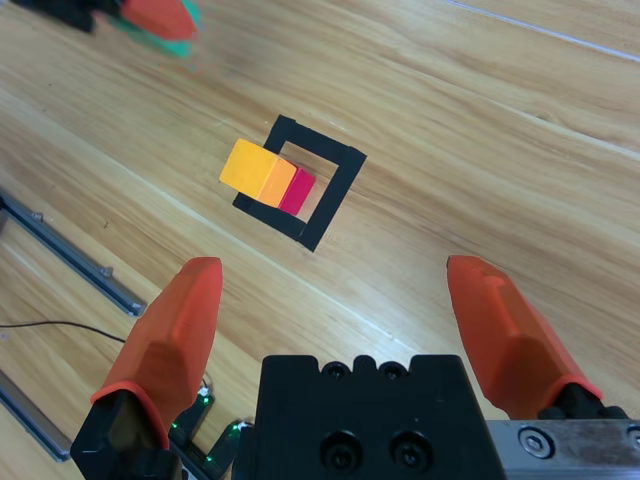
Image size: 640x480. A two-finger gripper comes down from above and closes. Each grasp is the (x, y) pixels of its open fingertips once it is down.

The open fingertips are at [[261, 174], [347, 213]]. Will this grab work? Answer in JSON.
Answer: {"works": false, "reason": "finger_hits_object"}

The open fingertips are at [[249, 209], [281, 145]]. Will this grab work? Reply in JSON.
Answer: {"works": true}

